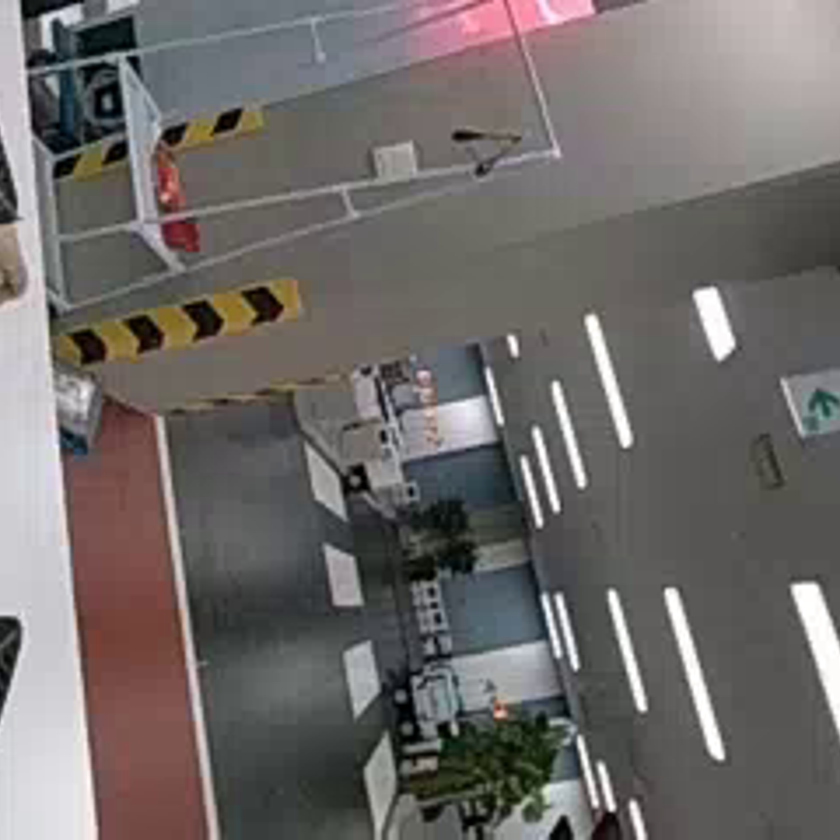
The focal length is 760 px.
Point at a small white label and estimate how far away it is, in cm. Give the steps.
Location: (820, 393)
Edges: (818, 371), (830, 433)
Span in pixels = sqrt((830 - 818)^2 + (433 - 371)^2) = 63 px
Physical span: about 23.4 cm
Distance from the camera = focal length * physical span / span in pixels = 760 * 23.4 / 63 = 282.3 cm
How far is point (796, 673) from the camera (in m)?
4.081
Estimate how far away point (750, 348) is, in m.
3.719
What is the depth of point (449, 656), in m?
10.790
